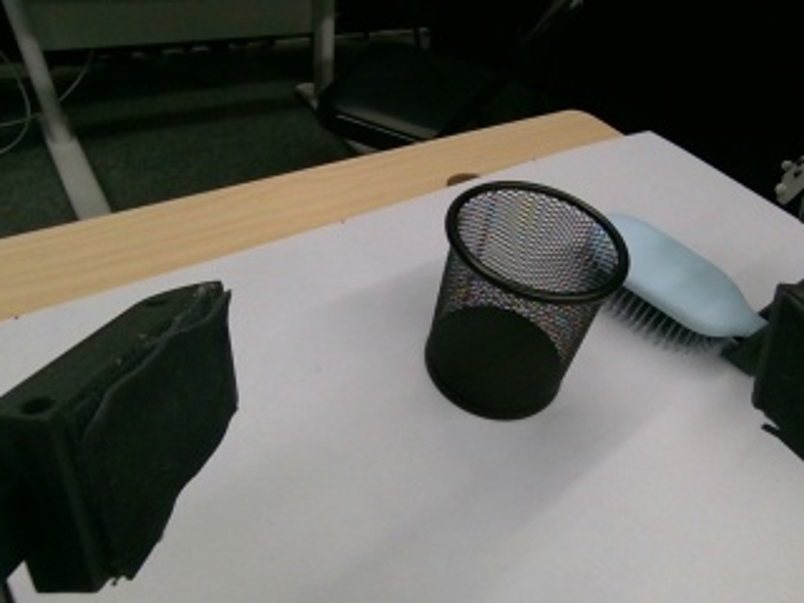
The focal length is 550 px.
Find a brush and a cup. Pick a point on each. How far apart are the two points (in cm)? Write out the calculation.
Brush: at (679, 300), depth ≈ 34.2 cm
Cup: at (538, 260), depth ≈ 31.1 cm
Difference in the image plane ≈ 9.6 cm
Depth difference = 34.2 - 31.1 = 3.1 cm
Total distance = sqrt(difference in the image plane^2 + depth difference^2) = sqrt(9.6^2 + 3.1^2) = 10.1 cm
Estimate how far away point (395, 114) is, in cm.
98.7
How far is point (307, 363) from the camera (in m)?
0.30
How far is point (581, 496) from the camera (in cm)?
27.8
